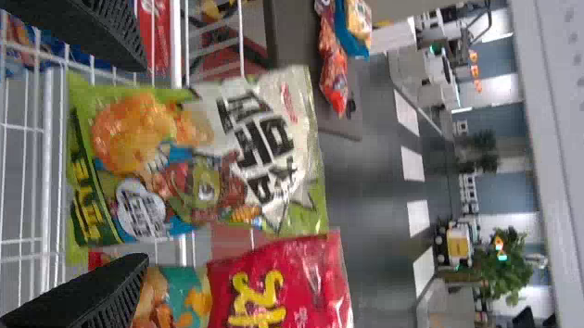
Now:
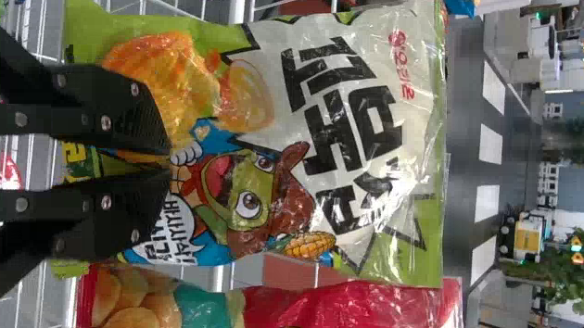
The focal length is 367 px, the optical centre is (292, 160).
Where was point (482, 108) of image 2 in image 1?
[399, 132]
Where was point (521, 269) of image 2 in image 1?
[458, 274]
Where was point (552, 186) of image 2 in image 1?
[471, 195]
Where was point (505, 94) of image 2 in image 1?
[417, 118]
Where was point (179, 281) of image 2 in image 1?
[160, 263]
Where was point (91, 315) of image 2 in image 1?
hidden
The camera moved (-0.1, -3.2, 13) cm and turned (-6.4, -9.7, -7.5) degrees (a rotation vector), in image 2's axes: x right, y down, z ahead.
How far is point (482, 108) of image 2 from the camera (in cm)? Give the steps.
Same point in image 1: (399, 132)
Lens distortion: small
Without the rotation = (399, 132) rotated by (6.4, 9.7, 7.5) degrees = (478, 107)
Shift in x = 478 − 482 = -4 px, too small to triangulate
Estimated depth ≈ 527.5 cm
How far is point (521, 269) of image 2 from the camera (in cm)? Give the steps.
Same point in image 1: (458, 274)
Lens distortion: small
Without the rotation = (458, 274) rotated by (6.4, 9.7, 7.5) degrees = (517, 265)
Shift in x = 517 − 521 = -4 px, too small to triangulate
Estimated depth ≈ 642.7 cm
